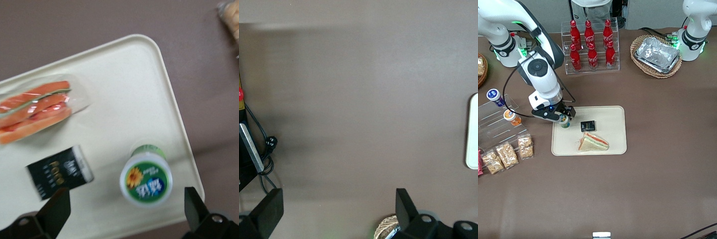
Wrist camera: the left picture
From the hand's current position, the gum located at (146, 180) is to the right.
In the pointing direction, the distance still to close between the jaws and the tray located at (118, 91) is 0.135 meters.
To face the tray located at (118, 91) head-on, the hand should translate 0.023 meters to the left and 0.080 meters up.
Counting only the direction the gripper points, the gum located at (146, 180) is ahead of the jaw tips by 0.039 meters.
